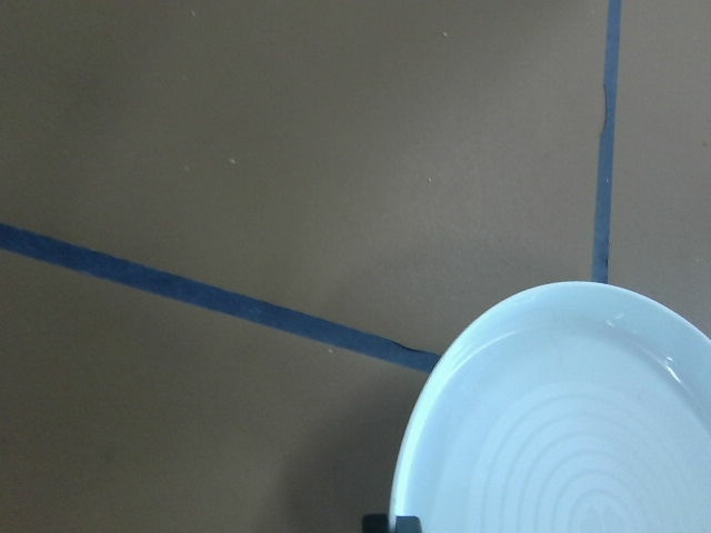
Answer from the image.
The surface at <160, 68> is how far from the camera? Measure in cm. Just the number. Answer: 23.7
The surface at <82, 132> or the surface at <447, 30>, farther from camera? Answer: surface at <447, 30>
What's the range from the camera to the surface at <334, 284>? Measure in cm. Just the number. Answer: 23.3
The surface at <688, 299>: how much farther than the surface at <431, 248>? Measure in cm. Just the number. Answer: 4.0
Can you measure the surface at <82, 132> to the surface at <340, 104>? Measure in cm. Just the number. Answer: 11.8
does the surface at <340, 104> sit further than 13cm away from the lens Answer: Yes.
